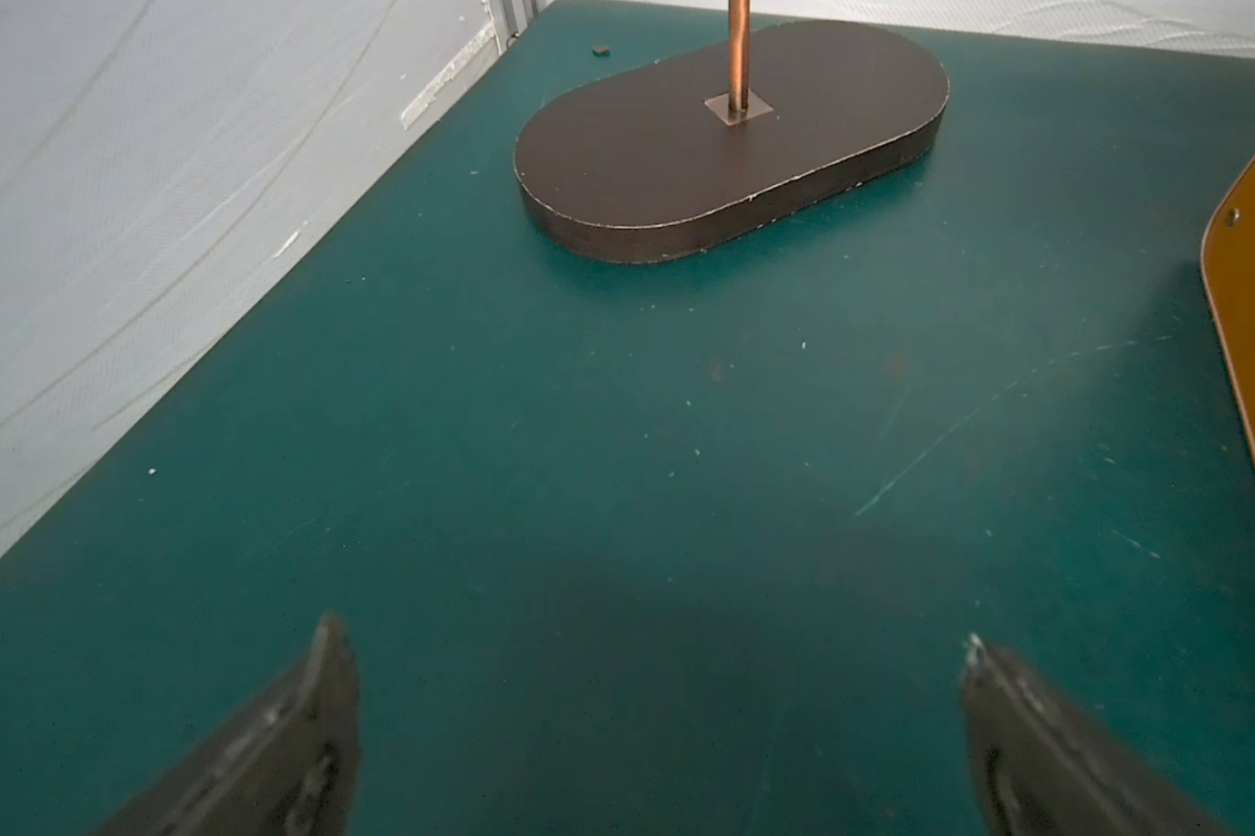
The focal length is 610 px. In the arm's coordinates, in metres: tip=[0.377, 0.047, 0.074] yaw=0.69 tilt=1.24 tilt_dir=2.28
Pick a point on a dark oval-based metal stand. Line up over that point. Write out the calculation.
Dark oval-based metal stand: at (731, 139)
Spot straight below the gripper: (679, 769)
Gap right in the image ≈ 0.029 m
Gap up in the image ≈ 0.220 m
Image right, in the arm's axes = (cos(yaw), sin(yaw)) = (cos(0.69), sin(0.69)) = (0.771, 0.637)
Image up, in the arm's axes = (-sin(yaw), cos(yaw)) = (-0.637, 0.771)
Move = gap right × image right + gap up × image up = 0.029 × (0.771, 0.637) + 0.220 × (-0.637, 0.771) = (-0.118, 0.188) m
Target = tip + move = (0.377, 0.047) + (-0.118, 0.188) = (0.259, 0.235) m
Length of the move = √((-0.118)² + 0.188²) = 0.222 m
Lined up to begin with (within 0.02 m)? 0.222 ≥ 0.02, so no
